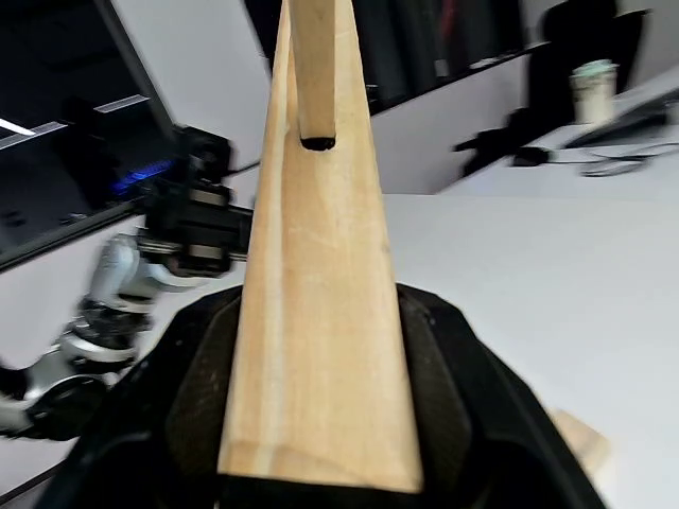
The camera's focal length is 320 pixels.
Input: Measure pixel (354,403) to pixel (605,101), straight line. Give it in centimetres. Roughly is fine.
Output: 123
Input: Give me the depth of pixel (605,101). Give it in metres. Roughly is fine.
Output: 0.89
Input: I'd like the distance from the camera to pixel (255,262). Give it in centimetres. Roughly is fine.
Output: 8
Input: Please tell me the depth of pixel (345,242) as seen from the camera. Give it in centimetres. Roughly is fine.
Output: 8
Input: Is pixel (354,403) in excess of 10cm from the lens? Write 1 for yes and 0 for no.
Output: 0
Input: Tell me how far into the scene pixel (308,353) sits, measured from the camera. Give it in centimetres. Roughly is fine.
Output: 7
